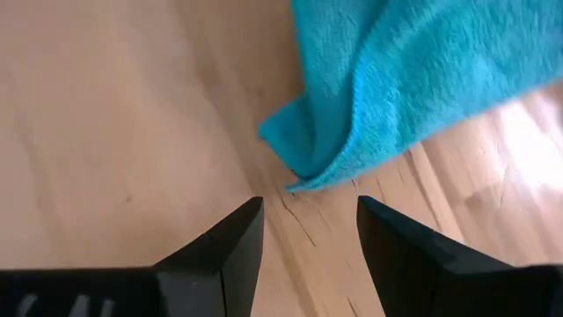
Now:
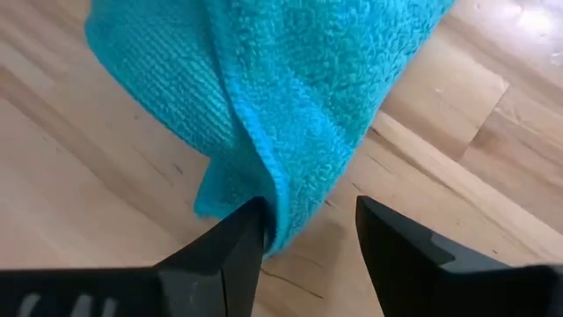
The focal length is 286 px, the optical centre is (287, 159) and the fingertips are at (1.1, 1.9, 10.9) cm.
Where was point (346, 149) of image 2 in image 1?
[393, 148]
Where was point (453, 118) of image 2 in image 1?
[462, 177]
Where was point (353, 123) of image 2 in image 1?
[407, 134]
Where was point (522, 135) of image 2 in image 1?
[497, 214]
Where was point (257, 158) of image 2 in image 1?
[348, 110]
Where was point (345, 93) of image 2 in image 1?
[417, 110]
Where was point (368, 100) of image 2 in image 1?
[426, 126]
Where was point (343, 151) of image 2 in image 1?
[392, 151]
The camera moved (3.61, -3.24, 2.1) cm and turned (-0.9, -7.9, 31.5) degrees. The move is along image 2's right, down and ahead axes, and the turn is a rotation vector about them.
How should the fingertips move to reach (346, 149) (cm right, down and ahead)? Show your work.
In image 1: (393, 148)
Lens distortion: small
Corrected for the turn = (393, 148) rotated by (0.9, 7.9, -31.5) degrees = (414, 75)
Disparity in y = 75 - 149 = -74 px
Pixels from centre = 75 - 159 = -84 px
Depth = (focal length * move down - pixels from centre * move ahead) / disparity = (286 * (-3.24) - (-84) * 2.1) / (-74) = (-926.64 - (-176.4)) / (-74) = -750.24 / (-74) = 10.1 cm
Right of the camera = (x - centre x) * depth / focal length = (346 - 287) * 10.1 / 286 = 2.1 cm
Down from the camera = (y - centre y) * depth / focal length = (149 - 159) * 10.1 / 286 = -0.4 cm
From the fingertips = (right, down, depth) - fingertips = (2.1, -0.4, 10.1) - (1.1, 1.9, 10.9) = (1.0, -2.3, -0.8) cm
Between the fingers? no
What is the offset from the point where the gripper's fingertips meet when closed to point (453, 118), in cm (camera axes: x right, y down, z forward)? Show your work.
In image 1: (462, 177)
Lens distortion: small
Corrected for the turn = (462, 177) rotated by (0.9, 7.9, -31.5) degrees = (500, 59)
Disparity in y = 59 - 118 = -59 px
Pixels from centre = 59 - 159 = -100 px
Depth = (focal length * move down - pixels from centre * move ahead) / disparity = (286 * (-3.24) - (-100) * 2.1) / (-59) = (-926.64 - (-210)) / (-59) = -716.64 / (-59) = 12.1 cm
Right of the camera = (x - centre x) * depth / focal length = (453 - 287) * 12.1 / 286 = 7.0 cm
Down from the camera = (y - centre y) * depth / focal length = (118 - 159) * 12.1 / 286 = -1.7 cm
From the fingertips = (right, down, depth) - fingertips = (7.0, -1.7, 12.1) - (1.1, 1.9, 10.9) = (5.9, -3.6, 1.2) cm
Between the fingers? no
